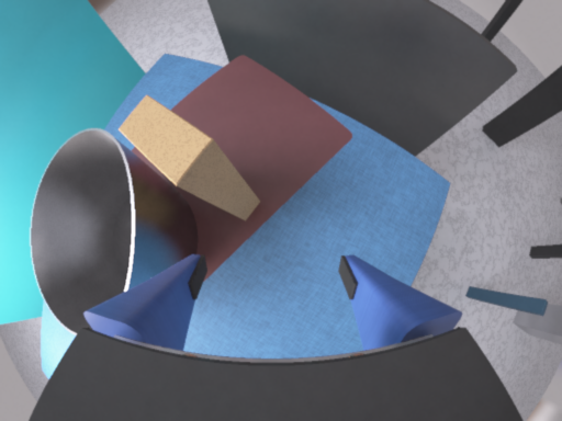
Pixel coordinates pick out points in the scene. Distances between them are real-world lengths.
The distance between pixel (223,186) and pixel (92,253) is 278 millimetres.
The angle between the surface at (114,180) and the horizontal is 82°.
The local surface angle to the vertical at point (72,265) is 7°.
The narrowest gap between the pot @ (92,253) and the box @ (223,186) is 16 millimetres.
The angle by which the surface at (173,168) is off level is 0°.
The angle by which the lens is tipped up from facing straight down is 9°.
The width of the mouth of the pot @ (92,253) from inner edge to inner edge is 211 millimetres.
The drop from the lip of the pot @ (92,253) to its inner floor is 159 millimetres.
